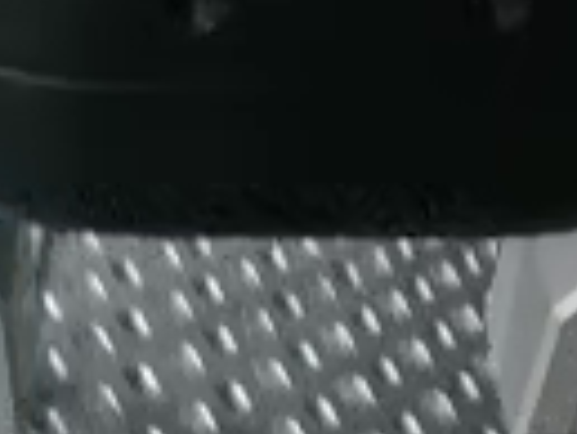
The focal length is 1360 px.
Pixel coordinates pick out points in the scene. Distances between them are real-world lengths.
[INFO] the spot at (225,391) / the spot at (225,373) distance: 0.2 inches
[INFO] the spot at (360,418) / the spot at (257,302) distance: 1.7 inches
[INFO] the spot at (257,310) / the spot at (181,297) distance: 0.7 inches
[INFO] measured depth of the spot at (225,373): 11.3 inches
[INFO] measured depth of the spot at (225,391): 11.2 inches
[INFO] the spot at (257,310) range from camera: 12.4 inches
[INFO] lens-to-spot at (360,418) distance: 11.5 inches
